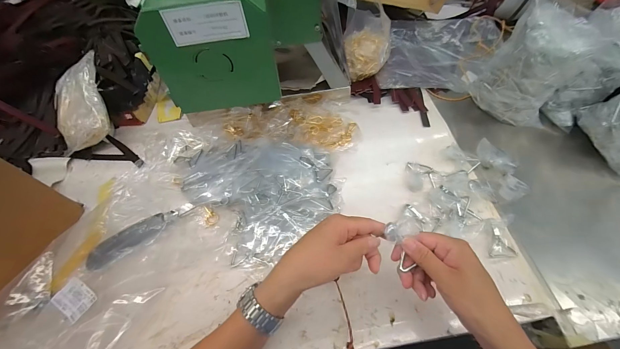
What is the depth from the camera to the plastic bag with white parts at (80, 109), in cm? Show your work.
Opposite edges: (90, 50), (66, 155)
Real span across the line of sight ≈ 22.9 cm
Apparent span = sqrt((90 - 66)^2 + (155 - 50)^2) = 108 px
Focal length ≈ 260 px
Depth = focal length * real span / apparent span = 260 * 22.9 / 108 = 55.1 cm
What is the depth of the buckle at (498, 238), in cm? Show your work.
Opposite edges: (502, 218), (502, 258)
Real span across the line of sight ≈ 6.4 cm
Apparent span = 258 - 218 = 40 px
Depth = focal length * real span / apparent span = 260 * 6.4 / 40 = 41.6 cm
